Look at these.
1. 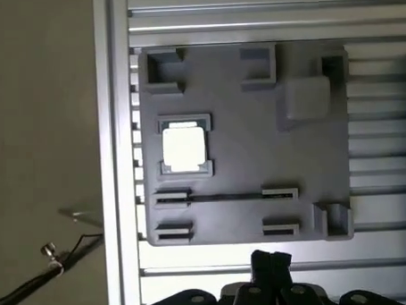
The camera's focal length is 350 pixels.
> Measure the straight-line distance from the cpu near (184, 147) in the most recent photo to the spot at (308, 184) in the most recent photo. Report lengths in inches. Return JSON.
{"estimate_in": 5.2}
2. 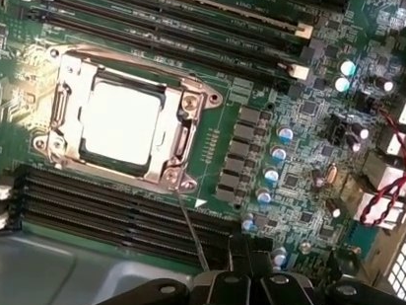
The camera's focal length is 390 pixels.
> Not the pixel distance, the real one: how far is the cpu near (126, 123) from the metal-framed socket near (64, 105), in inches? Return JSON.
{"estimate_in": 1.5}
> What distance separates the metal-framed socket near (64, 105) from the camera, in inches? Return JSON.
{"estimate_in": 8.8}
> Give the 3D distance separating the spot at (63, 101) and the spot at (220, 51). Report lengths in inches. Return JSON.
{"estimate_in": 3.7}
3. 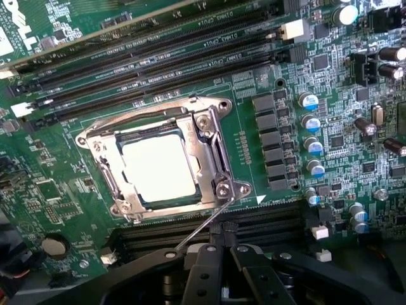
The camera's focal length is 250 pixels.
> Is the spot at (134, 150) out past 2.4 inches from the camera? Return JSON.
{"estimate": true}
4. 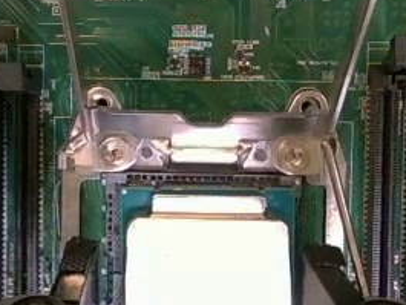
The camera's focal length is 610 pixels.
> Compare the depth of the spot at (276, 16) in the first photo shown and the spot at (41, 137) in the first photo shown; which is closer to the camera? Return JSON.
{"estimate": "spot at (276, 16) in the first photo shown"}
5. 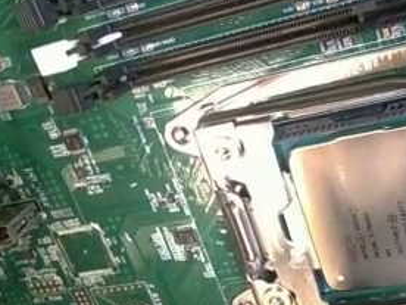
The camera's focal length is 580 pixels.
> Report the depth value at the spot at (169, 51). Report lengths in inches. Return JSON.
{"estimate_in": 5.7}
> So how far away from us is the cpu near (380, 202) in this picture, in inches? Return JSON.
{"estimate_in": 5.3}
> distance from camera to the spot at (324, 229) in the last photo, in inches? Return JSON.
{"estimate_in": 5.6}
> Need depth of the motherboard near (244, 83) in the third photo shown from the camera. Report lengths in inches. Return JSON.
{"estimate_in": 5.3}
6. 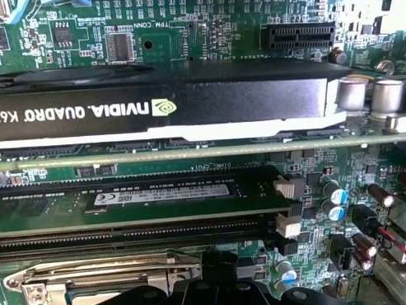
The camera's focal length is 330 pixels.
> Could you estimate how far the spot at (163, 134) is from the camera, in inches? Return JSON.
{"estimate_in": 2.6}
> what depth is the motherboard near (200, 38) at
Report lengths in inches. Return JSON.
{"estimate_in": 5.0}
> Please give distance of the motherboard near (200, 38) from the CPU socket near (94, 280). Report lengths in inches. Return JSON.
{"estimate_in": 4.8}
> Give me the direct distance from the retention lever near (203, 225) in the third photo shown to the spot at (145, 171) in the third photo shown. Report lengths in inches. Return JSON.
{"estimate_in": 2.2}
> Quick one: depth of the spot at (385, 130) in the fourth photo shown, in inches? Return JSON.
{"estimate_in": 6.4}
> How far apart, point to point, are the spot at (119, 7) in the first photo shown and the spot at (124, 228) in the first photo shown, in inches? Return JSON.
{"estimate_in": 9.1}
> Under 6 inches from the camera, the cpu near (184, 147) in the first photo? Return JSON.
{"estimate": false}
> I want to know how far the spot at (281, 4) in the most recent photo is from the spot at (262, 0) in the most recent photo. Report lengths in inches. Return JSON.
{"estimate_in": 0.3}
